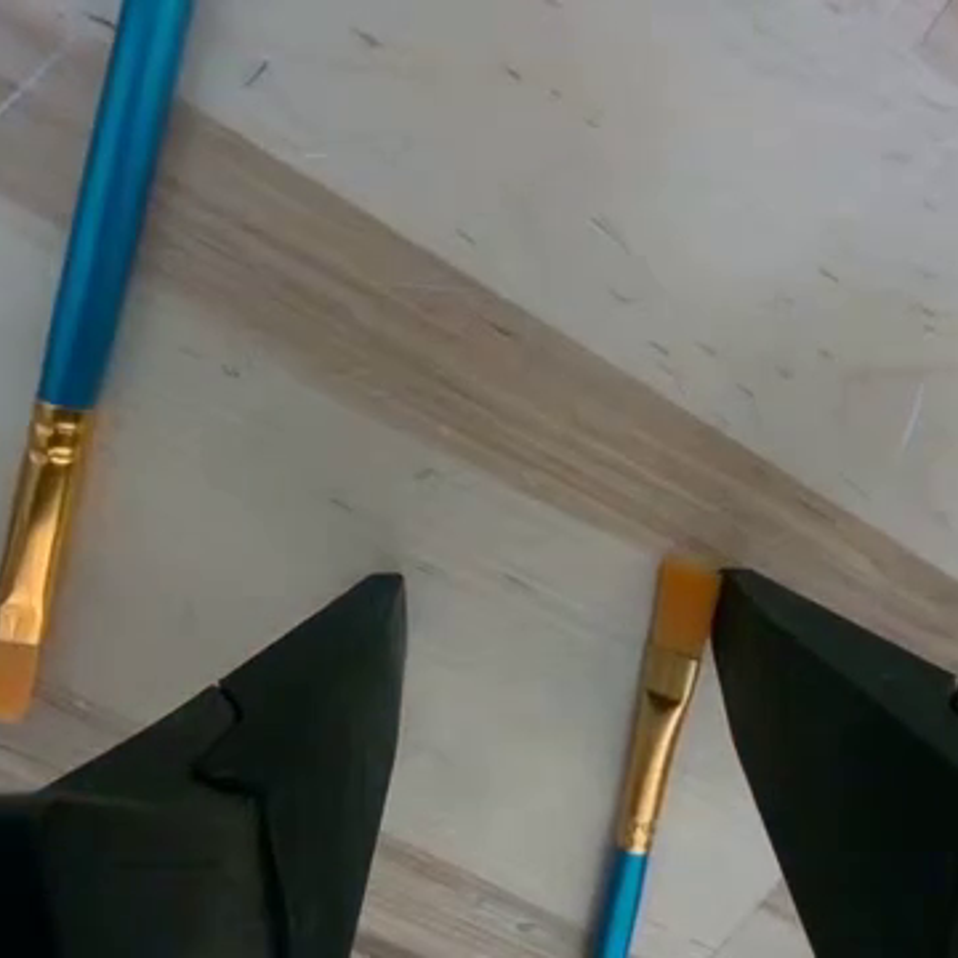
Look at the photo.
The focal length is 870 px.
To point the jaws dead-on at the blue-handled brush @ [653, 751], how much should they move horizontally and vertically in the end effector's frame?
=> 0.4 inches to the right, 0.7 inches down.
